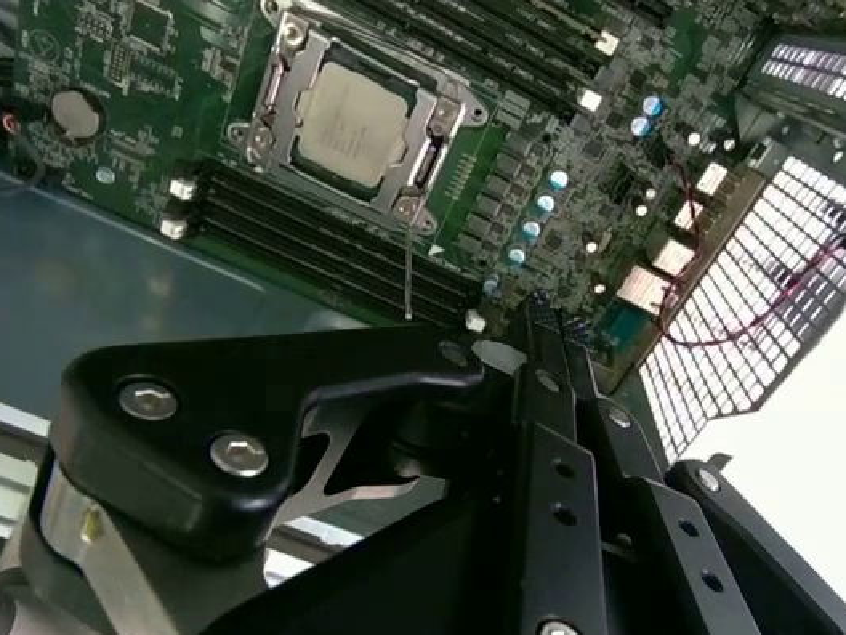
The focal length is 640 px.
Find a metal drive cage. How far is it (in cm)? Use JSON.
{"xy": [779, 279], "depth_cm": 21.8}
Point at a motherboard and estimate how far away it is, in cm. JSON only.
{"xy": [430, 161], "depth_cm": 28.6}
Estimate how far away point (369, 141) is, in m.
0.28
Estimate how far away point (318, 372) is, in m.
0.09
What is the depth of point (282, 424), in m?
0.08
